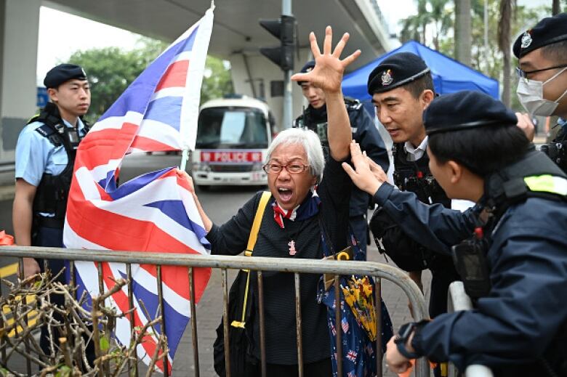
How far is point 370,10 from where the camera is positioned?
22.2 metres

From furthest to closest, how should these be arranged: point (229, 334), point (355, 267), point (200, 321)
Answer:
point (200, 321)
point (229, 334)
point (355, 267)

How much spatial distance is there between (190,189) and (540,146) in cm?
168

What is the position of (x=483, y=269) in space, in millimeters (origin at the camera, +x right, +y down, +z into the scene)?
(577, 235, 1618)

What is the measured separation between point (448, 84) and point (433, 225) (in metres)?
8.68

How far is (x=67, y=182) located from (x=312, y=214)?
167 cm

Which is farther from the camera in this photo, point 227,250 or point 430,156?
point 227,250

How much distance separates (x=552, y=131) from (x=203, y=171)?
12602 millimetres

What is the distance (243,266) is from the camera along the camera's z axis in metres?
2.23

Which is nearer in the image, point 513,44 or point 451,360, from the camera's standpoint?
point 451,360

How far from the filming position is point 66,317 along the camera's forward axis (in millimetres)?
2111

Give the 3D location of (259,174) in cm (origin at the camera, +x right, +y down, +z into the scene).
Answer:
(-67, -38, 1546)

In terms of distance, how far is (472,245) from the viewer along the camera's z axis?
1.63 metres

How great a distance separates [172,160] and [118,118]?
29994 mm

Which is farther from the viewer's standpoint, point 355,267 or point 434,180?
point 434,180

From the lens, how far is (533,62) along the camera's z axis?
8.21 feet

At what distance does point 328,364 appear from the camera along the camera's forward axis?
243 centimetres

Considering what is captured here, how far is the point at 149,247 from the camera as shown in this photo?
8.96 ft

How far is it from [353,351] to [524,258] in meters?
1.10

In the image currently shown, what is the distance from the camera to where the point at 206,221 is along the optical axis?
2861 millimetres

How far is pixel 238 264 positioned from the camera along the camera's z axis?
224cm

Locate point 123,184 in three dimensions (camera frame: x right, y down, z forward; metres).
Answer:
(-0.79, -0.02, 2.78)

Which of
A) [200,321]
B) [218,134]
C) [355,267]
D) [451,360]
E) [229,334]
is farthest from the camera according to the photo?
[218,134]
